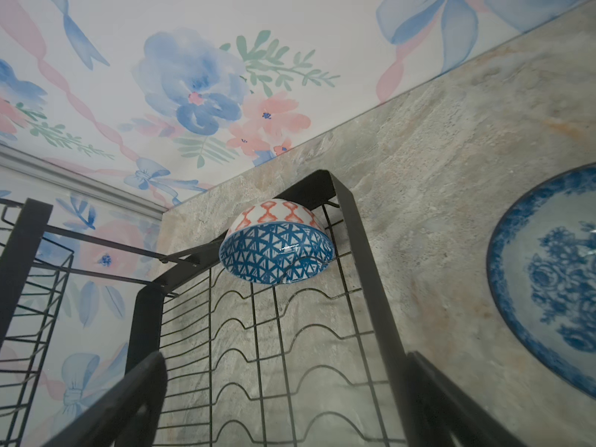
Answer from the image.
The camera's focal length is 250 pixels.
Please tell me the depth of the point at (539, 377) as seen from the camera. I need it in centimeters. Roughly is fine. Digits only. 18
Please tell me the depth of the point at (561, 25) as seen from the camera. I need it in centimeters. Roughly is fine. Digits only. 23
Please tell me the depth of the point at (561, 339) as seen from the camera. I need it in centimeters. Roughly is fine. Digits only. 16
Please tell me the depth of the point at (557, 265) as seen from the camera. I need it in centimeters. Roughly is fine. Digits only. 18
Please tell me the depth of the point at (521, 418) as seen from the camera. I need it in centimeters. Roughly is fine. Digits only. 17
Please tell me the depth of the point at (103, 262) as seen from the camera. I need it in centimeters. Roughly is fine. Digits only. 55
